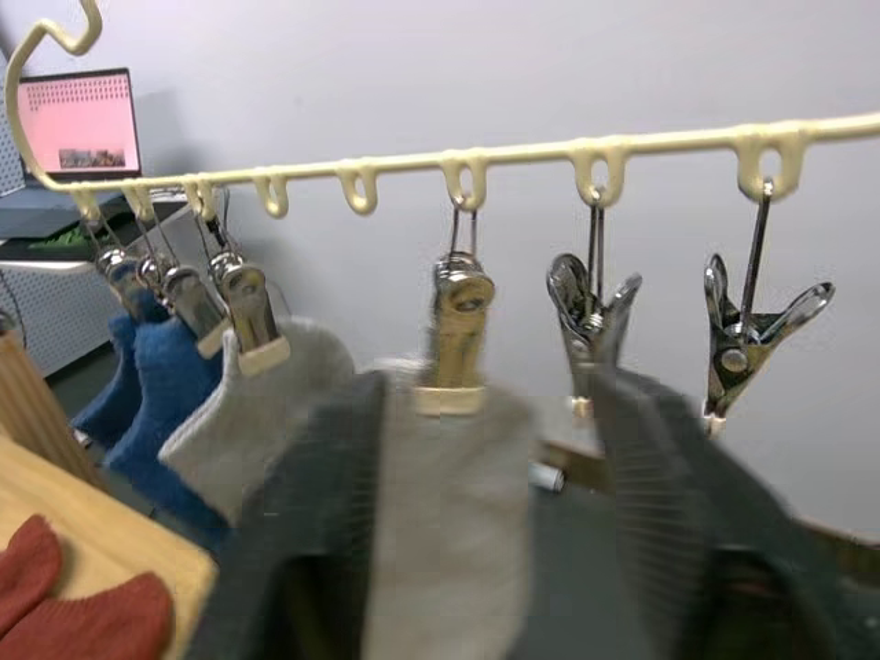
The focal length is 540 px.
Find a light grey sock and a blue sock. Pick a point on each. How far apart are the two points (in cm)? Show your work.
Light grey sock: pixel (224, 450), depth: about 24.2 cm
Blue sock: pixel (179, 378), depth: about 24.4 cm
Gap in the image plane: about 3.9 cm
Depth gap = 24.4 - 24.2 = 0.2 cm
Distance = sqrt(gap in the image plane^2 + depth gap^2) = sqrt(3.9^2 + 0.2^2) = 3.9 cm
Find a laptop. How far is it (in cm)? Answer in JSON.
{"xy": [72, 150], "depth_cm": 119.5}
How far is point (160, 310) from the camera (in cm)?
24.7
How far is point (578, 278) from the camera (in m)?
0.170
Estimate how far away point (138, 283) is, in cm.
23.9
